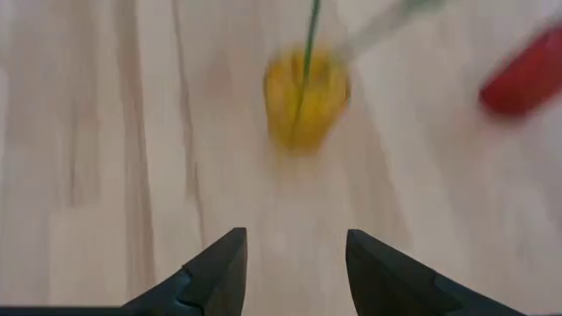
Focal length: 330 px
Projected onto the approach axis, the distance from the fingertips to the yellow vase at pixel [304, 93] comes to 15.8 cm.
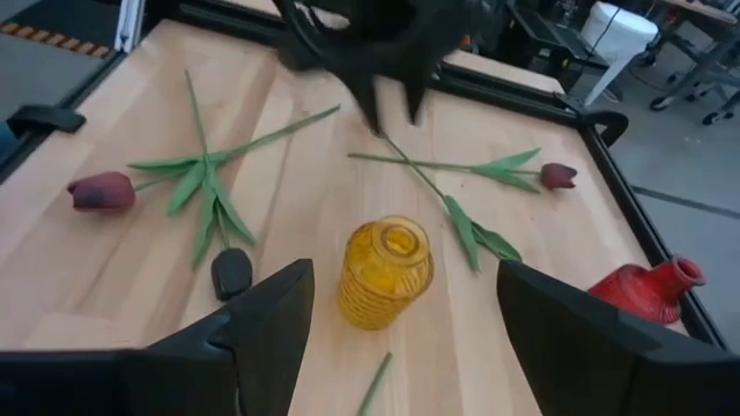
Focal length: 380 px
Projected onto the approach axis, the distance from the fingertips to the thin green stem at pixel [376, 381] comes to 13.9 cm.
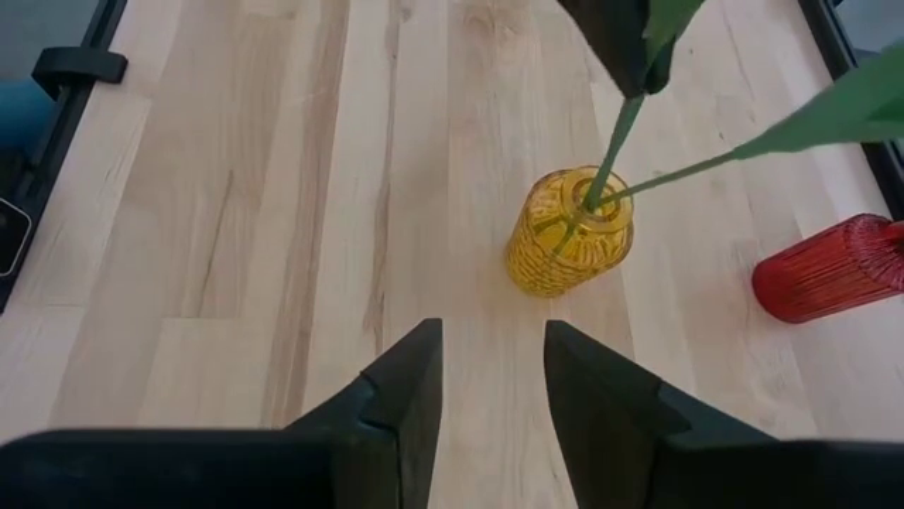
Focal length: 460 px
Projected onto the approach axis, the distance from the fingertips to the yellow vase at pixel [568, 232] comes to 15.6 cm.
